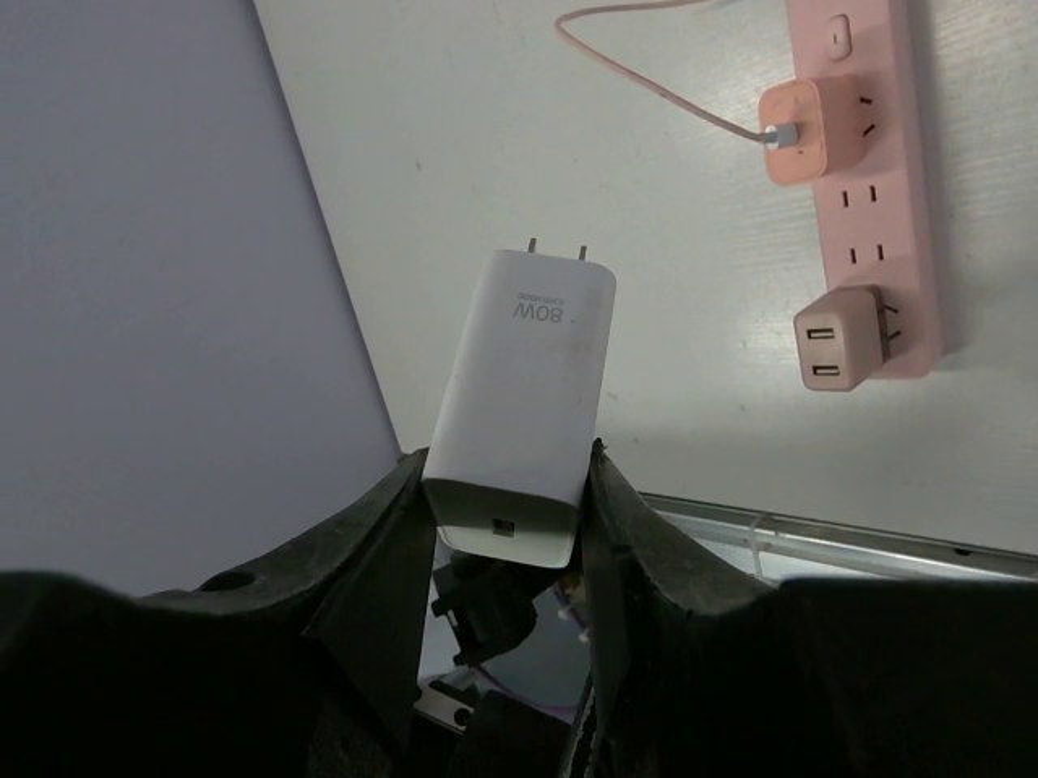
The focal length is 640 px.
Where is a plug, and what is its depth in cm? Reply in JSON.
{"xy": [837, 328], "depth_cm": 28.6}
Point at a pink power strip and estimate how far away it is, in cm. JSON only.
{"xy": [873, 218], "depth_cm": 30.1}
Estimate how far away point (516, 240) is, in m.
0.53
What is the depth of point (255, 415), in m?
0.71
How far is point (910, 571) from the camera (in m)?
0.38
